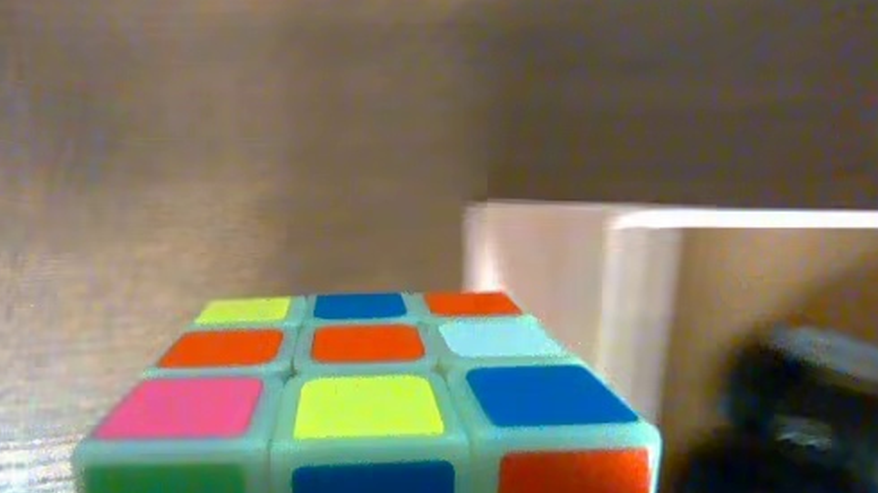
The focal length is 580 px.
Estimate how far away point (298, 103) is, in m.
0.186
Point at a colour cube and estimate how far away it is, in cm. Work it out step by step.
Position in the image: (366, 452)
Edges: (76, 453), (658, 449)
Size in the image = √((658 - 76)² + (453 - 449)²) = 582 px
Actual size ≈ 5.6 cm
Distance = focal length × actual size / size in the image = 580 × 5.6 / 582 = 5.6 cm
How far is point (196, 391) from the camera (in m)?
0.068
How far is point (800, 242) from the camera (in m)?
0.213
